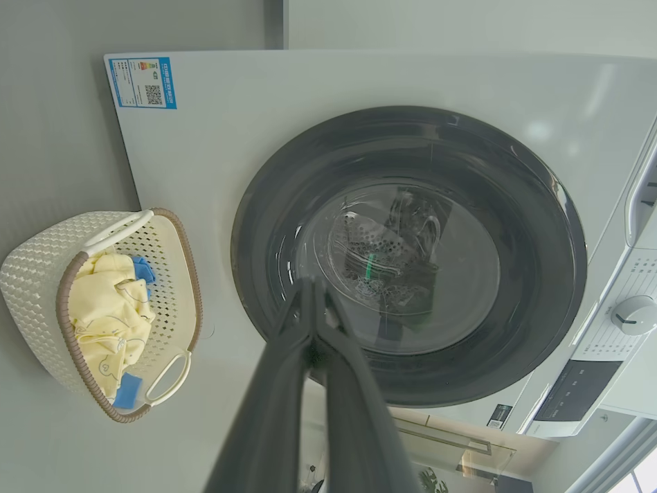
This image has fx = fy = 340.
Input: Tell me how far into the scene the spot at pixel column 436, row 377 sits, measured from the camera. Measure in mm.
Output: Approx. 568 mm
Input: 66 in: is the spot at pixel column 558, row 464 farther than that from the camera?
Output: Yep
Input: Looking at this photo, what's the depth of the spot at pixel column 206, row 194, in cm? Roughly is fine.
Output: Approx. 53 cm
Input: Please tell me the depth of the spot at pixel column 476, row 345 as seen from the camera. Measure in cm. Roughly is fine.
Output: Approx. 54 cm
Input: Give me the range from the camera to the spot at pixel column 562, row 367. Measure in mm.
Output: Approx. 542 mm
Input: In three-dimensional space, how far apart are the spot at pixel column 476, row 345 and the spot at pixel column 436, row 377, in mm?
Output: Approx. 86 mm
